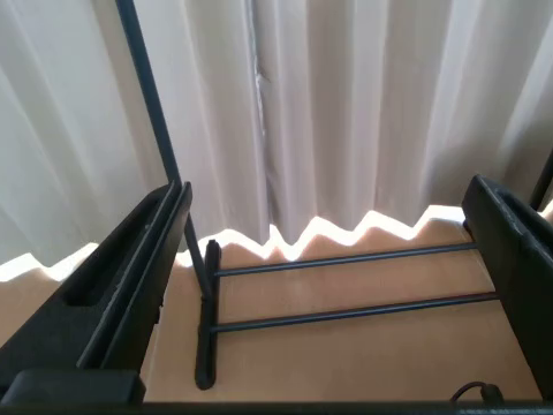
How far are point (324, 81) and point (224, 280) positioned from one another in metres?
0.56

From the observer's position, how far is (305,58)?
75.5 centimetres

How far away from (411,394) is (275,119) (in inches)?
24.72

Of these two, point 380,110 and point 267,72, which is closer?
point 267,72

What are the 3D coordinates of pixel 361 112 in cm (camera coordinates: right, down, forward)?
(18.7, -21.0, 81.8)

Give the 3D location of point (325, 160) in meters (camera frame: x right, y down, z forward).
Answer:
(0.122, -0.116, 0.923)

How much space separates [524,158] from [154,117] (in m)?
0.93

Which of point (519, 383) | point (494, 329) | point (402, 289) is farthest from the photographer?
point (402, 289)

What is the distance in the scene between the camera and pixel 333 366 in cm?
79.7

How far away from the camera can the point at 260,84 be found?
756 mm

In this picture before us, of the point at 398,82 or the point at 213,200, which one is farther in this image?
the point at 213,200

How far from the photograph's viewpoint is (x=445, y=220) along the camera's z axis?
1088mm

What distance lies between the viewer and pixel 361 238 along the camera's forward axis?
1063 mm

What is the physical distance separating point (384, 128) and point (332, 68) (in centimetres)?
22.3

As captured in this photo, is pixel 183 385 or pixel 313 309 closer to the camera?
pixel 183 385

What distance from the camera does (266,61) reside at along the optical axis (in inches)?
28.30

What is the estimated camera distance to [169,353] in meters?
0.86

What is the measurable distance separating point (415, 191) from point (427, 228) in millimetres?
162

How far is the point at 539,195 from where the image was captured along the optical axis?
766mm

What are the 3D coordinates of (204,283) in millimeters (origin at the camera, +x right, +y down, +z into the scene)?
(-164, 173, 878)

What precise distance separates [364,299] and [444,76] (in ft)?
1.76

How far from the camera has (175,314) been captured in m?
0.94

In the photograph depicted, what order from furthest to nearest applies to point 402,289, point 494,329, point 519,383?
1. point 402,289
2. point 494,329
3. point 519,383
